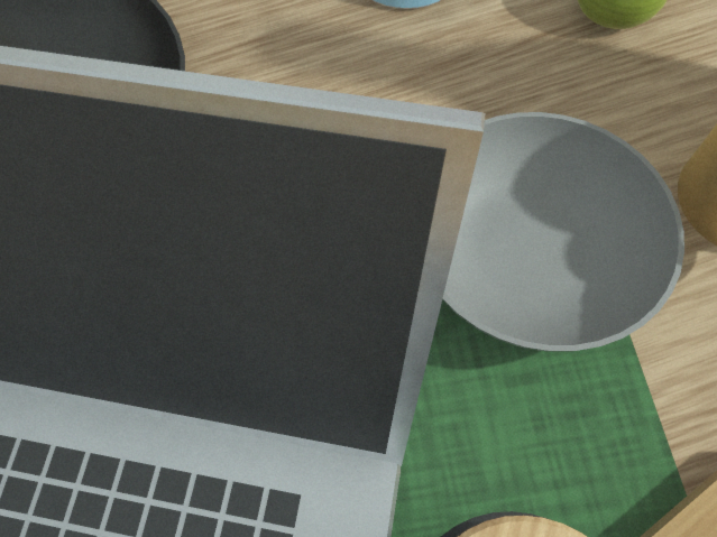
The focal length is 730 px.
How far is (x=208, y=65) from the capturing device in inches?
19.35

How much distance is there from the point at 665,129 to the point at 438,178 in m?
0.313

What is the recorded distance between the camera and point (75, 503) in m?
0.359

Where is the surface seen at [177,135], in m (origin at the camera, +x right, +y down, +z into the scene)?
(-0.055, -0.041, 0.222)

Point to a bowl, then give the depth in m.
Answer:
[562, 235], 0.436 m

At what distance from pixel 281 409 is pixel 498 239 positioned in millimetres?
170

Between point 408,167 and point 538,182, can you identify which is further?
point 538,182

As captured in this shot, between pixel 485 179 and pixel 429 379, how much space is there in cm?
12.7

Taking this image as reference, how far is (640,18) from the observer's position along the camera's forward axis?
47.9 cm

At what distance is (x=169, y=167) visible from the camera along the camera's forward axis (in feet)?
0.765

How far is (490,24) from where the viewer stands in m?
0.508

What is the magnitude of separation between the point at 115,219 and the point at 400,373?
130 millimetres

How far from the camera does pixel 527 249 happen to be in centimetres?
43.2

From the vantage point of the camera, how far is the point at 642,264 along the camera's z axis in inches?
16.30

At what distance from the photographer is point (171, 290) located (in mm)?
287

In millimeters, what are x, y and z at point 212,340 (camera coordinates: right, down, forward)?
(-62, 31, 310)
